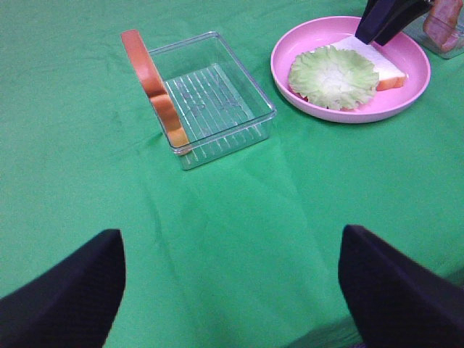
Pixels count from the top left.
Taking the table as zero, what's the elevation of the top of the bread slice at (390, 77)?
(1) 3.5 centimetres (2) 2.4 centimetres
(2)
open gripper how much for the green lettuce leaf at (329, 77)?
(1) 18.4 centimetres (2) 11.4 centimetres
(2)
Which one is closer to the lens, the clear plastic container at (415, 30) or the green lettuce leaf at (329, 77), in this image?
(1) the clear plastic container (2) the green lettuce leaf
(2)
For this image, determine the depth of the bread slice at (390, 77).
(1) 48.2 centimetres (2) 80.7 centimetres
(1)
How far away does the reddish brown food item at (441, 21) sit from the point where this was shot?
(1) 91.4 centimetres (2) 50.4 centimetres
(2)
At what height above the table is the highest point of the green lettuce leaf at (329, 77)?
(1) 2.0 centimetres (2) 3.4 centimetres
(2)
